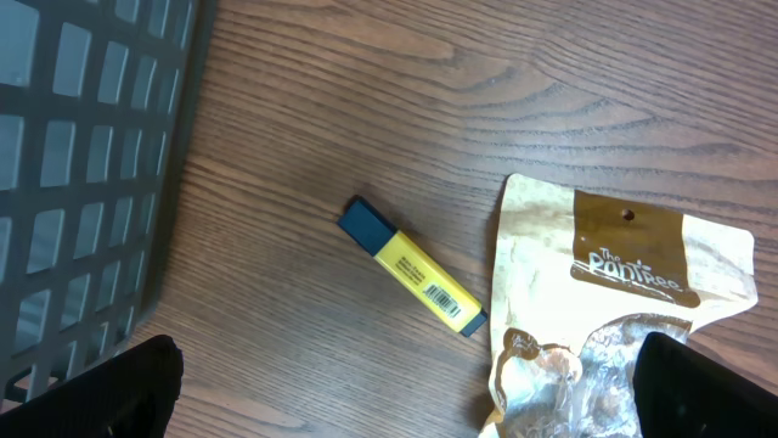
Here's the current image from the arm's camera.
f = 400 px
Prompt: To shift the view from the crinkled tan pouch at <620, 269> toward the yellow highlighter at <371, 230>, should the camera pan right or left?
Response: Left.

Prompt: If you numbered the yellow highlighter at <371, 230> and the crinkled tan pouch at <620, 269> from left to right, which would get number 1: the yellow highlighter at <371, 230> or the crinkled tan pouch at <620, 269>?
Response: The yellow highlighter.

